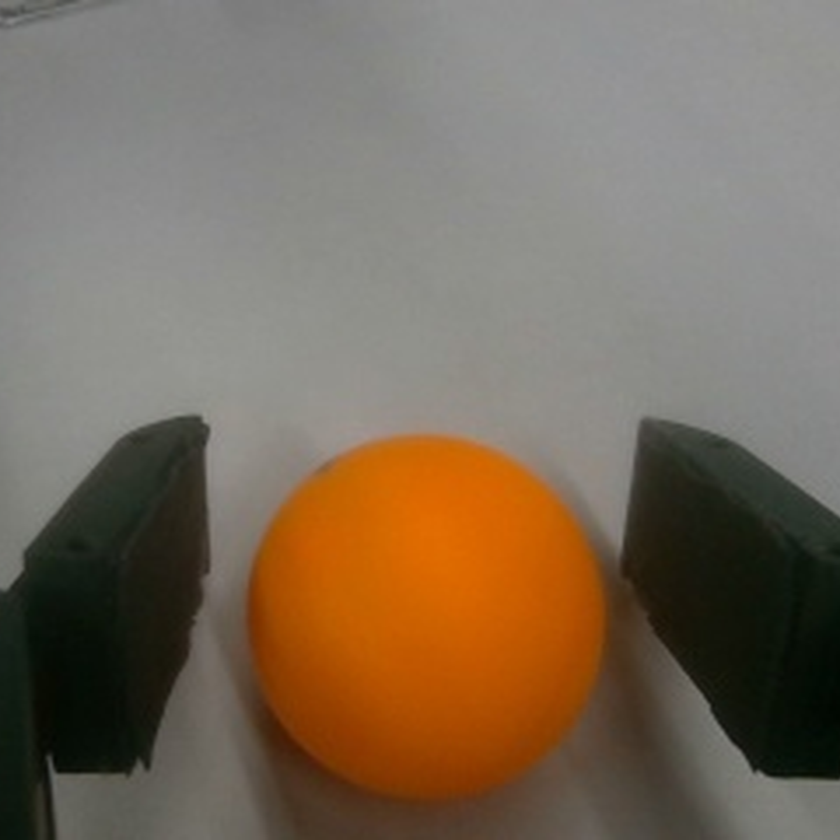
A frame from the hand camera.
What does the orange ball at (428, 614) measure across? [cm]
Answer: 3.8
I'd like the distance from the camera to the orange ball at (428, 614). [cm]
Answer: 7.3
